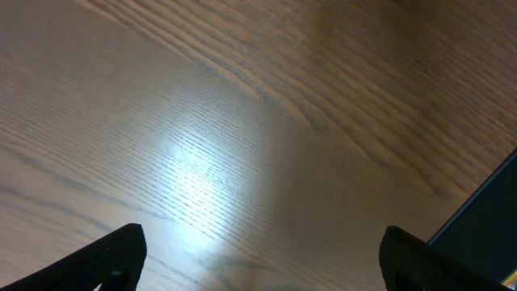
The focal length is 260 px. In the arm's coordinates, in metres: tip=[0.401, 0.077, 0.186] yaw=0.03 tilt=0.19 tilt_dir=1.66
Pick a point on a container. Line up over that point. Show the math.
Container: at (485, 226)
Spot straight below the gripper: (261, 128)
Error right in the picture ≈ 0.232 m
Error up in the picture ≈ -0.093 m
Picture right, in the arm's axes = (cos(yaw), sin(yaw)) = (cos(0.03), sin(0.03)) = (1.000, 0.030)
Picture up, in the arm's axes = (-sin(yaw), cos(yaw)) = (-0.030, 1.000)
Move = error right × picture right + error up × picture up = 0.232 × (1.000, 0.030) + (-0.093) × (-0.030, 1.000) = (0.235, -0.086) m
Goal = tip + move = (0.401, 0.077) + (0.235, -0.086) = (0.636, -0.009) m
Length of the move = √(0.235² + (-0.086)²) = 0.250 m
Lined up already (within 0.02 m)? 0.250 ≥ 0.02, so no
